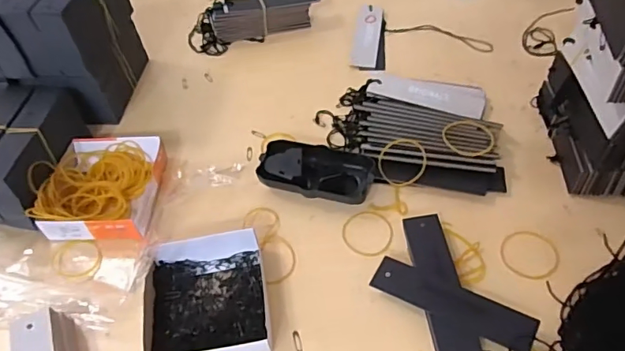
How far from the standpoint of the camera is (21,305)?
408 mm

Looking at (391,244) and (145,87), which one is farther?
(145,87)

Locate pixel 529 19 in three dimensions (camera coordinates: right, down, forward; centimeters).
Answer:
(27.8, -20.0, 64.4)

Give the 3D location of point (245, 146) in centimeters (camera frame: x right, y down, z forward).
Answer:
(-7.3, -3.2, 53.2)

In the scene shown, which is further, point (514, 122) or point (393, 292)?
point (514, 122)

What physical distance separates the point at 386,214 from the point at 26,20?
38.6 cm

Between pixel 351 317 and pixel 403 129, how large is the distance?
20.0 centimetres

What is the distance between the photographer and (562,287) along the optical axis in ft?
1.313

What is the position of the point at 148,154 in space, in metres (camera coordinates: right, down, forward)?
(-0.170, -0.022, 0.504)

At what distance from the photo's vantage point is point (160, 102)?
593 mm

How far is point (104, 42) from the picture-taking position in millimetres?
526

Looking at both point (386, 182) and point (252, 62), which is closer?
point (386, 182)

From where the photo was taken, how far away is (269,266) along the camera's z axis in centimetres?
43.0

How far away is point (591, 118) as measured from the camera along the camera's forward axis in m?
0.426

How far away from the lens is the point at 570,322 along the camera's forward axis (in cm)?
38.0

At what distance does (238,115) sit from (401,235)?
0.798 ft

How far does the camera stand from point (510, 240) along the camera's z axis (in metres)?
0.434

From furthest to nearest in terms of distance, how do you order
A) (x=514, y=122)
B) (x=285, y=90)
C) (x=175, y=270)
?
(x=285, y=90)
(x=514, y=122)
(x=175, y=270)

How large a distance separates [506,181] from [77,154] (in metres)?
0.439

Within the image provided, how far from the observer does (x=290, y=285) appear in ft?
1.375

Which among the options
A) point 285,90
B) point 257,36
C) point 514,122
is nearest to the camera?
point 514,122

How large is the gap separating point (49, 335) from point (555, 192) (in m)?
0.453

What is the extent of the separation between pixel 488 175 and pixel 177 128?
33.8cm
